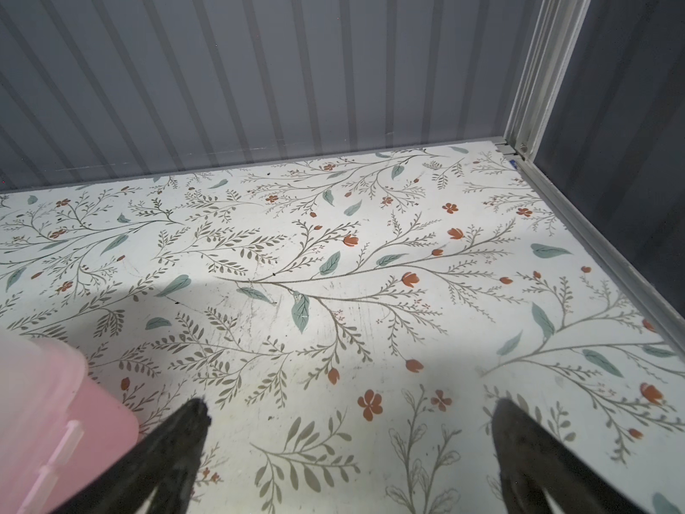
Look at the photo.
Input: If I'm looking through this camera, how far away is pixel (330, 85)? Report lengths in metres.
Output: 0.398
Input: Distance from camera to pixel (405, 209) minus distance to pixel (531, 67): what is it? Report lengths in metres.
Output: -0.055
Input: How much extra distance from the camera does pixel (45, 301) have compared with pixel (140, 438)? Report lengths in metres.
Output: 0.092
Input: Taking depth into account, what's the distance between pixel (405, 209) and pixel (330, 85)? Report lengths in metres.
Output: 0.208
